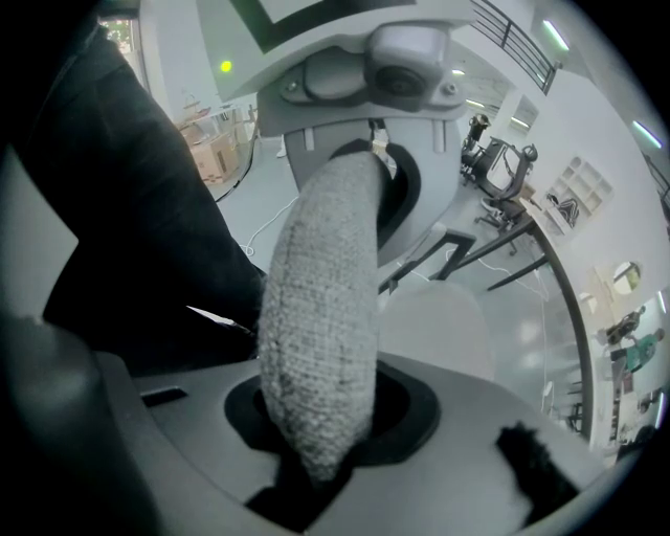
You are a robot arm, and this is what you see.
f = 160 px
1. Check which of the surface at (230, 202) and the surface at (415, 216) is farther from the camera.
the surface at (230, 202)
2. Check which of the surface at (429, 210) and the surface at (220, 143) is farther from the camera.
the surface at (220, 143)
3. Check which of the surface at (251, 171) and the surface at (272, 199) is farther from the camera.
the surface at (251, 171)
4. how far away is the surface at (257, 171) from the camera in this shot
1.56 m
